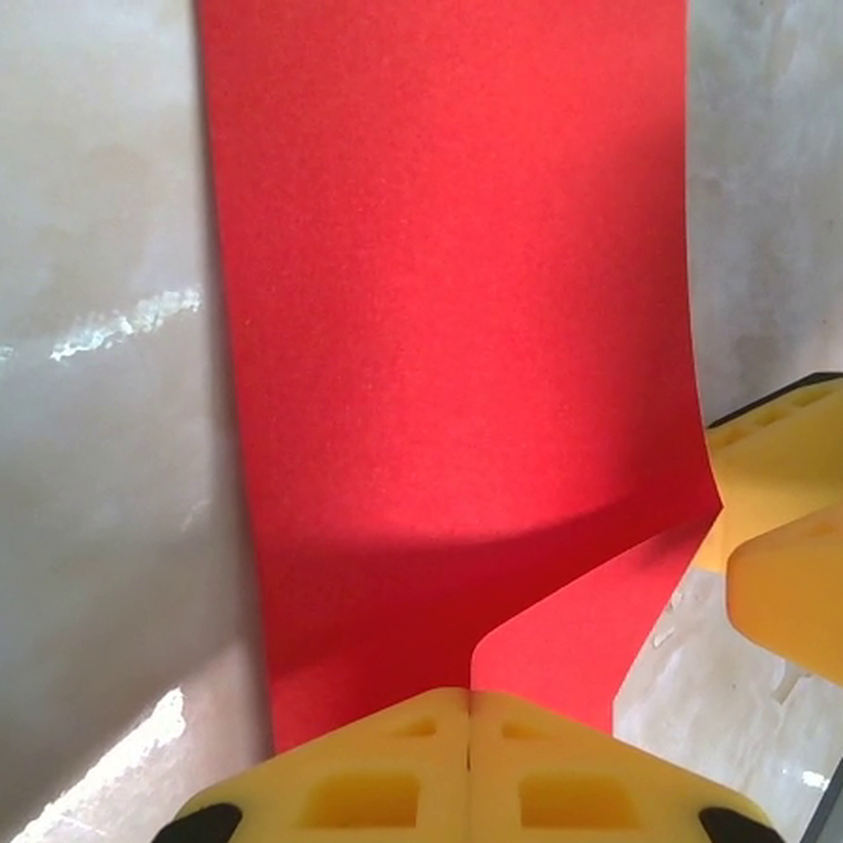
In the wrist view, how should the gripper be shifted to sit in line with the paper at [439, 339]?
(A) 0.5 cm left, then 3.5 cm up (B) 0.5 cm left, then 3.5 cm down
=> A
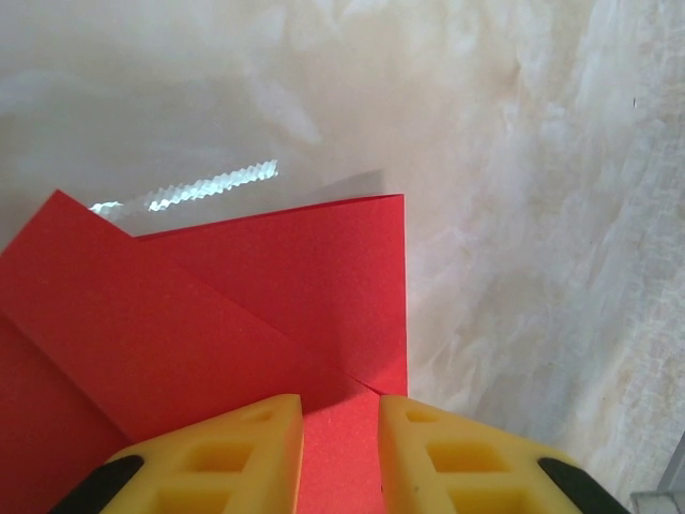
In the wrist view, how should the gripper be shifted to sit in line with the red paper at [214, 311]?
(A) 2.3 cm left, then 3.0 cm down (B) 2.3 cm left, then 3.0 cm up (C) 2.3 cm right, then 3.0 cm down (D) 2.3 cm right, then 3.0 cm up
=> B
